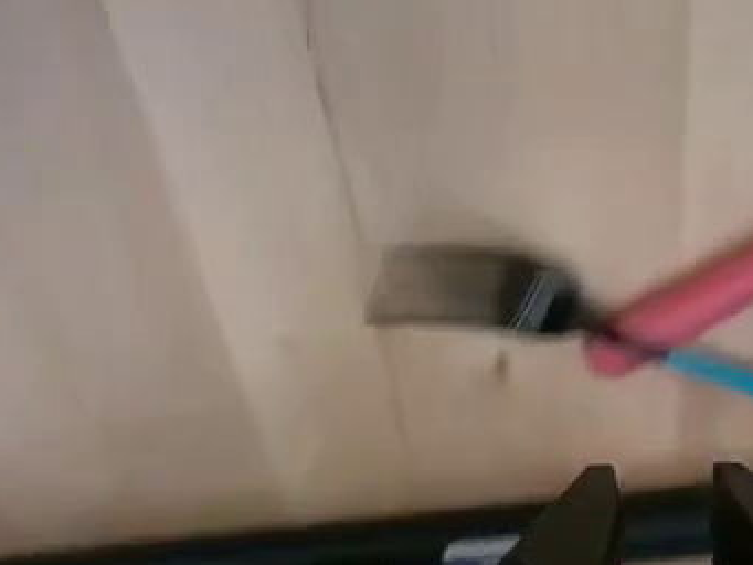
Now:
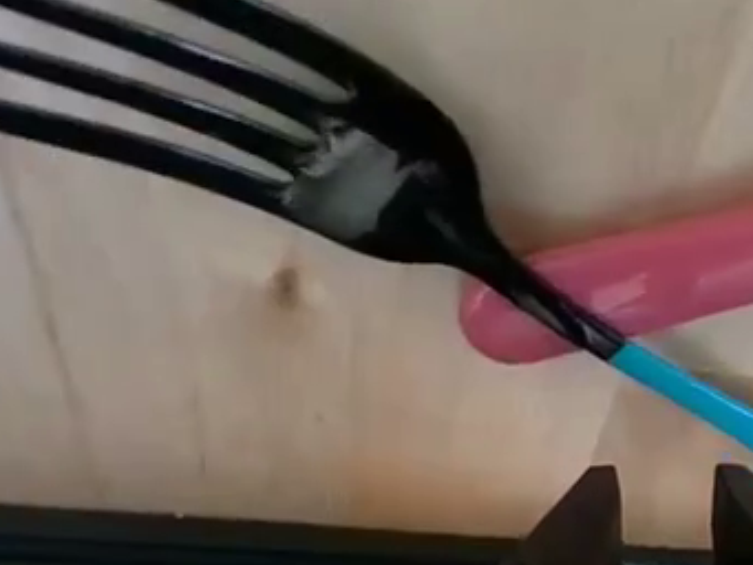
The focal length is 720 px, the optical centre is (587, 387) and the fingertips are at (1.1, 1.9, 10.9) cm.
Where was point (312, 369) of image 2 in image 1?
[517, 408]
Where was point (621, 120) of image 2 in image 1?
[642, 239]
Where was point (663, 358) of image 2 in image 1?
[696, 357]
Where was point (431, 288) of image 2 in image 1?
[571, 345]
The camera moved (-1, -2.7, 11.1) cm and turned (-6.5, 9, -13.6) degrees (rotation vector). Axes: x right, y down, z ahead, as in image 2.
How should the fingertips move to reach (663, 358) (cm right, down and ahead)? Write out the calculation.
Same point in image 1: (696, 357)
Lens distortion: small
With the camera's turn undone = (696, 357) rotated by (6.5, -9, 13.6) degrees = (597, 289)
Shift in y = 289 − 358 = -69 px
Pixels from centre = 289 − 387 = -98 px
Depth = (focal length × move down − pixels from centre × move ahead) ÷ shift = (720 × (-2.7) − (-98) × 11.1) ÷ (-69) = (-1944 − (-1087.8)) ÷ (-69) = -856.2 ÷ (-69) = 12.4 cm
Right of the camera = (x − centre x) × depth ÷ focal length = (663 − 587) × 12.4 ÷ 720 = 1.3 cm
Down from the camera = (y − centre y) × depth ÷ focal length = (358 − 387) × 12.4 ÷ 720 = -0.5 cm
Offset = (right, down, depth) − fingertips = (1.3, -0.5, 12.4) − (1.1, 1.9, 10.9) = (0.2, -2.4, 1.5) cm
Is that point where the fingertips would close? no
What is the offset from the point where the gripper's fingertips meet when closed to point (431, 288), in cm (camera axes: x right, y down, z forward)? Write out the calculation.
Same point in image 1: (571, 345)
Lens distortion: small
With the camera's turn undone = (571, 345) rotated by (6.5, -9, 13.6) degrees = (477, 245)
Shift in x = 477 − 431 = 46 px
Pixels from centre = 477 − 587 = -110 px
Depth = (focal length × move right − pixels from centre × move ahead) ÷ shift = (720 × (-1) − (-110) × 11.1) ÷ 46 = (-720 − (-1221)) ÷ 46 = 501 ÷ 46 = 10.9 cm
Right of the camera = (x − centre x) × depth ÷ focal length = (431 − 587) × 10.9 ÷ 720 = -2.4 cm
Down from the camera = (y − centre y) × depth ÷ focal length = (288 − 387) × 10.9 ÷ 720 = -1.5 cm
Offset = (right, down, depth) − fingertips = (-2.4, -1.5, 10.9) − (1.1, 1.9, 10.9) = (-3.5, -3.4, 0.0) cm
Is that point where the fingertips would close? no
